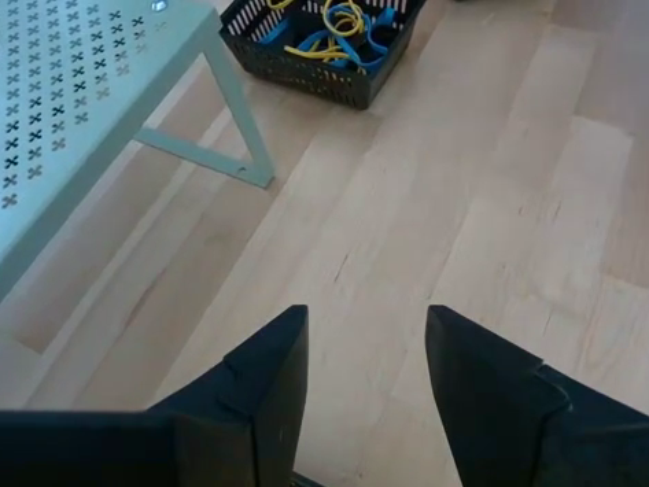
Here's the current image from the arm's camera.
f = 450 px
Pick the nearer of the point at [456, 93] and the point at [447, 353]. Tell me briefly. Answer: The point at [447, 353] is closer to the camera.
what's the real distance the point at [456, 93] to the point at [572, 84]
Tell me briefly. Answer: That's roughly 97 millimeters.
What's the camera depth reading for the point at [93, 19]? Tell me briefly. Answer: Its depth is about 238 millimeters.
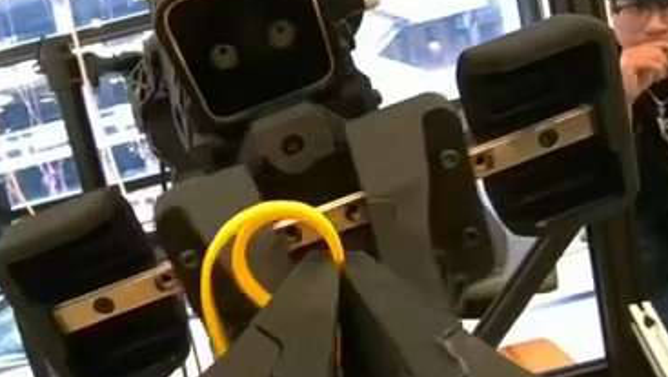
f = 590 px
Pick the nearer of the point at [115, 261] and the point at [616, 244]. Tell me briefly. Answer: The point at [115, 261] is closer to the camera.
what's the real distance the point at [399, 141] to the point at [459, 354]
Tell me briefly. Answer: That's roughly 96 millimeters.
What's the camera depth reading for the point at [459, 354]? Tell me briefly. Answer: Its depth is about 69 millimeters.
